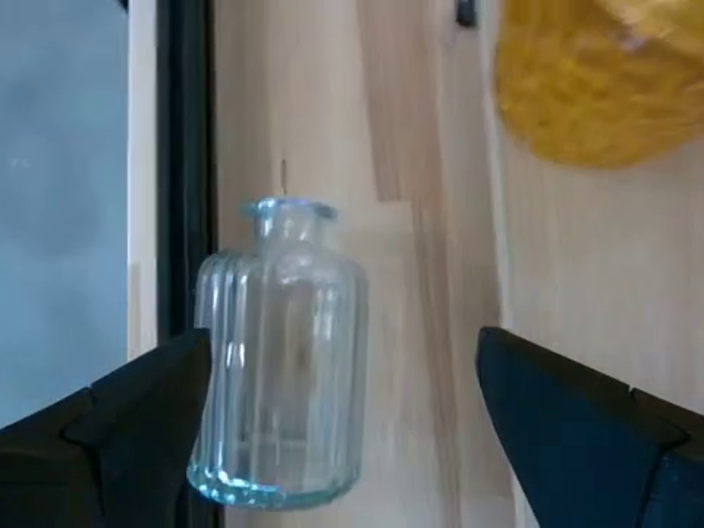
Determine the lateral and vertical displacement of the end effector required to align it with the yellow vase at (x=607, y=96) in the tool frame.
2.3 inches right, then 2.2 inches up

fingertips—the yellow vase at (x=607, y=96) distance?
3.2 inches

